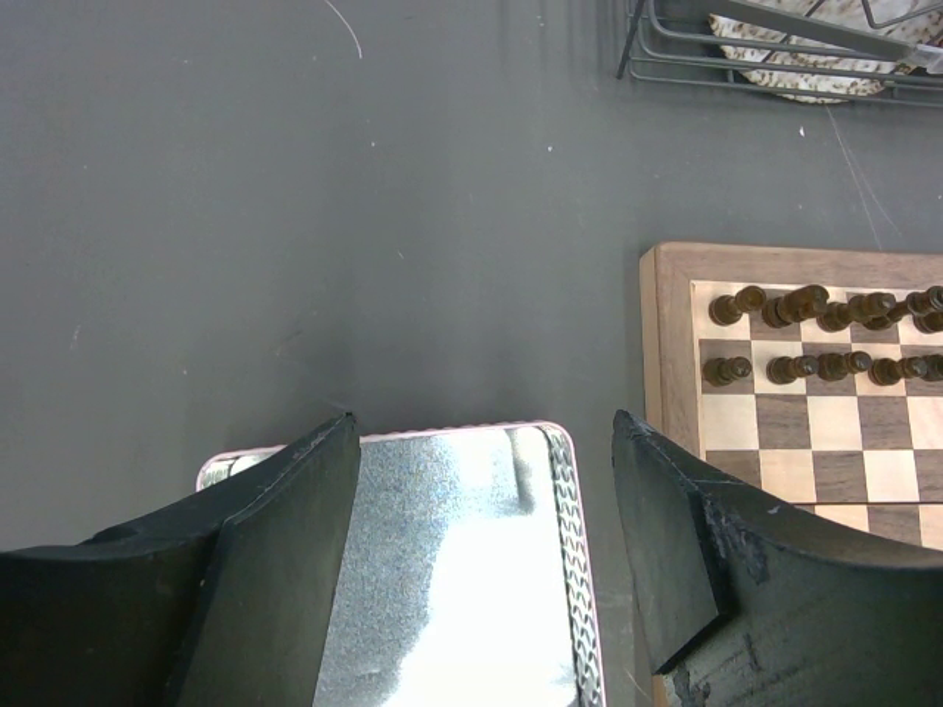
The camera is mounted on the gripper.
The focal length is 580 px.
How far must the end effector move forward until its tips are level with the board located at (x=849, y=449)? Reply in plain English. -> It's 82 mm.
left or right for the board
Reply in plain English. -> Confirmed: right.
